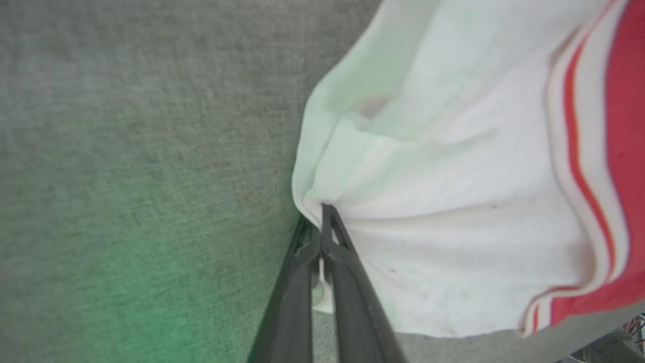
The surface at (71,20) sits 5 cm from the camera.
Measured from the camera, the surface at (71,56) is 5 cm away.
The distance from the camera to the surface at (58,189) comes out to 6 cm.
